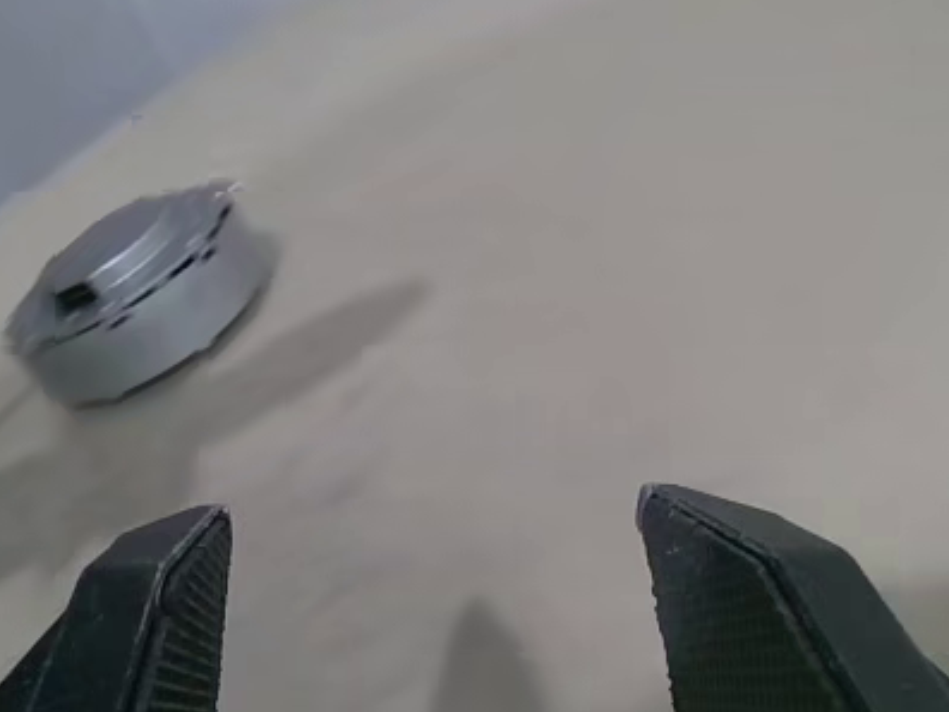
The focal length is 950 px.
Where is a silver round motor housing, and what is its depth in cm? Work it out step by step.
Position in the image: (140, 293)
Edge pixels: (24, 363), (252, 226)
Size in pixels = sqrt((252 - 24)^2 + (363 - 226)^2) = 266 px
Actual size ≈ 9.1 cm
Depth = focal length * actual size / size in pixels = 950 * 9.1 / 266 = 32.5 cm
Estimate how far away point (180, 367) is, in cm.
31.5
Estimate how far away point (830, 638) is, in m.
0.067
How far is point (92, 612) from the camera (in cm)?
7.4
